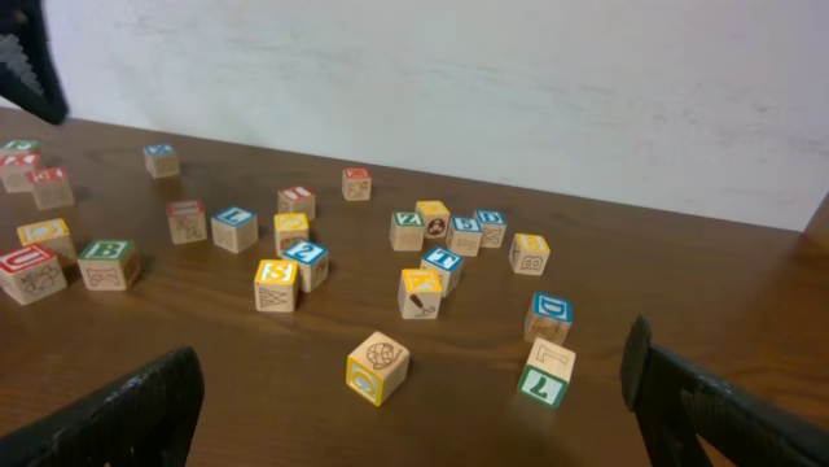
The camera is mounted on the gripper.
Distance from the fingertips to the skewed yellow cube @ x=47, y=232: 382 millimetres.
